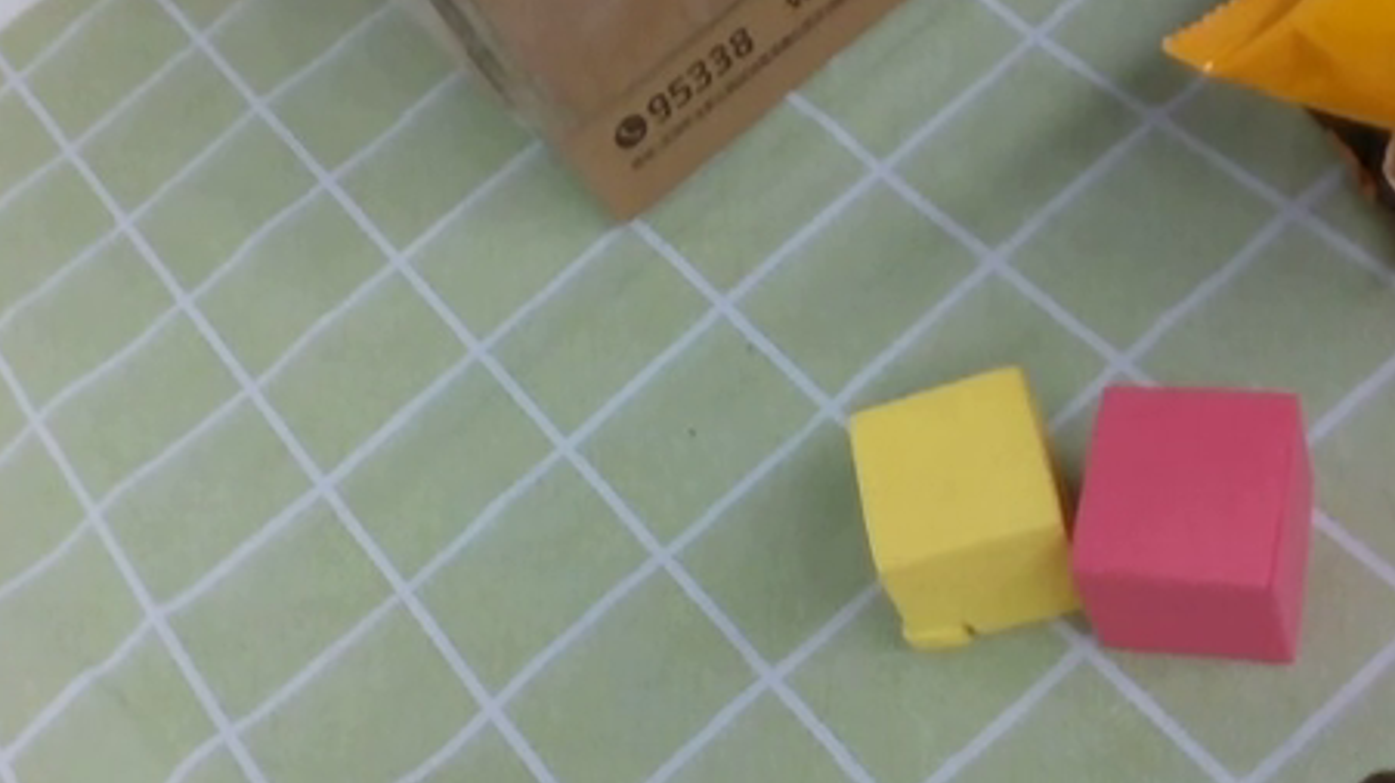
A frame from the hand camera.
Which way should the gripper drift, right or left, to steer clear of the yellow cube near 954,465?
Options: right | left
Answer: left
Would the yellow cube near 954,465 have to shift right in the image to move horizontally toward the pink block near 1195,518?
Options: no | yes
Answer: yes
